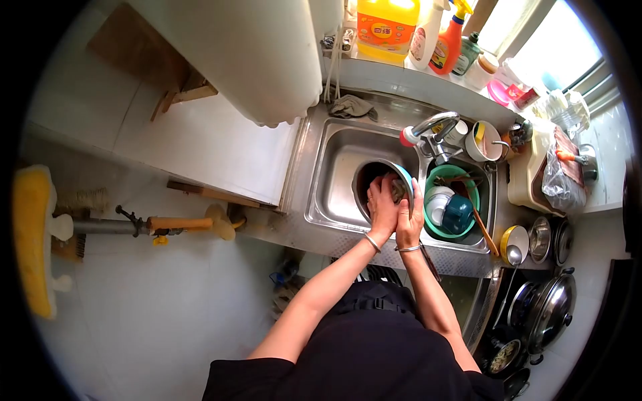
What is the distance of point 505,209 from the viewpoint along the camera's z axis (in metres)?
0.564

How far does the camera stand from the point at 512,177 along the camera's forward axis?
0.545m

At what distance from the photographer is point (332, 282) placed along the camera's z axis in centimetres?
35.9

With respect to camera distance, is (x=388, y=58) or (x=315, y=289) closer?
(x=315, y=289)

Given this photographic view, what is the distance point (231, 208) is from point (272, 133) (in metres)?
0.290

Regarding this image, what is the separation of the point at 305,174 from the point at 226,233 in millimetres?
329

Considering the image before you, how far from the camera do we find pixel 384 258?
0.612m

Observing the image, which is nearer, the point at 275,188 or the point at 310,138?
the point at 275,188

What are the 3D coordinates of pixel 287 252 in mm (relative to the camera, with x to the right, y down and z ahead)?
(-271, 316, 1352)

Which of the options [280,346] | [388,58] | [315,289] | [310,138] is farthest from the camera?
[310,138]

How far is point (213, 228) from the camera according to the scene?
0.396 meters

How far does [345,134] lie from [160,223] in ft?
2.093

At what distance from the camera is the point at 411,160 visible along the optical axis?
2.258 ft

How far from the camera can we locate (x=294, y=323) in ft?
0.978

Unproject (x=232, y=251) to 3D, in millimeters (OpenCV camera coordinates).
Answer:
(-335, 164, 656)

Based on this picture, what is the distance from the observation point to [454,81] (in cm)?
44.4

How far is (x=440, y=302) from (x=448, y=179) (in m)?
0.581

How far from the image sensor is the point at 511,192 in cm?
54.8

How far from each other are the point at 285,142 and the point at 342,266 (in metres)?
0.375

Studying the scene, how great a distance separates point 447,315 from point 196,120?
0.608 metres

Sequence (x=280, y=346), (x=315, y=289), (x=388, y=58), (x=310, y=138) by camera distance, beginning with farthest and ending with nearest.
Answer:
(x=310, y=138), (x=388, y=58), (x=315, y=289), (x=280, y=346)

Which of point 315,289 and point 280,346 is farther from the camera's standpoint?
point 315,289

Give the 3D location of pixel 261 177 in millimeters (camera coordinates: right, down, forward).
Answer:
(-164, -71, 492)
